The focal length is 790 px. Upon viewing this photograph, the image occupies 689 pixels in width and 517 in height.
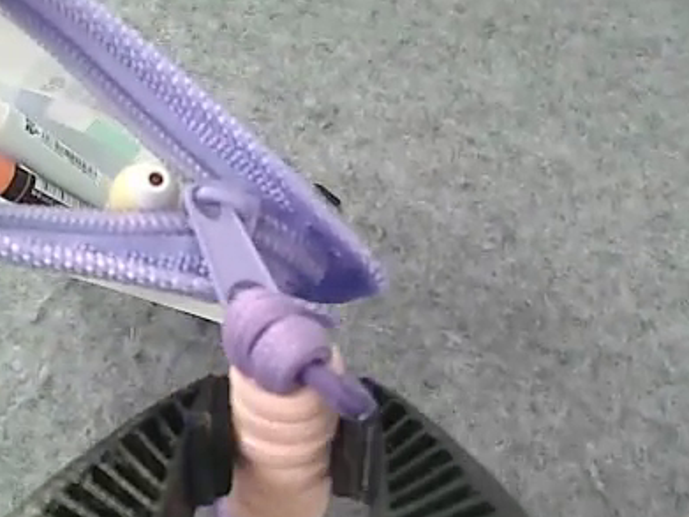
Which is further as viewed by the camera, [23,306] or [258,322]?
[23,306]

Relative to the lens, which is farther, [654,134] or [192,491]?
[654,134]

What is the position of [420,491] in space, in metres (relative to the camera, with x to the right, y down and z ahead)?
(0.010, 0.031, 0.106)

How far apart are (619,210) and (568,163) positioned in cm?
2.9

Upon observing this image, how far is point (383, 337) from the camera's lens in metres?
0.31

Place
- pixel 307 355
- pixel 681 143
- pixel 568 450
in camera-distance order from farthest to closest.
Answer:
pixel 681 143
pixel 568 450
pixel 307 355

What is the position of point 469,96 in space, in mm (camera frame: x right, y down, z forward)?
(56, -72, 360)

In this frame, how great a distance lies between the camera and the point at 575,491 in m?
0.28

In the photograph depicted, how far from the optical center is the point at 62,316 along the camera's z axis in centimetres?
30.9

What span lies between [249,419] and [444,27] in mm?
297

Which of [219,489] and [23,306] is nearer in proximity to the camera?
[219,489]

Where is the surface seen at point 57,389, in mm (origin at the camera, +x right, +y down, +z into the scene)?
(-109, 49, 295)

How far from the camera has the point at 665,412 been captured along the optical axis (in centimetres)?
29.4

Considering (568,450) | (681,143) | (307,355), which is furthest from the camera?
(681,143)

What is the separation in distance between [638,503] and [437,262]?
0.370 ft

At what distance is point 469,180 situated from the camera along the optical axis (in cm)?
34.0

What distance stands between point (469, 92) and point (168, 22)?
0.15 m

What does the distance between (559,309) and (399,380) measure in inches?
2.72

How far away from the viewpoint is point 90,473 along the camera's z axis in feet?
0.35

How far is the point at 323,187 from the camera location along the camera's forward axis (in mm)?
335

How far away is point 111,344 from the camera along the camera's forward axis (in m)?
0.30

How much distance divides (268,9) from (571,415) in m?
0.23

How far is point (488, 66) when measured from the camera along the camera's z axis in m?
0.37
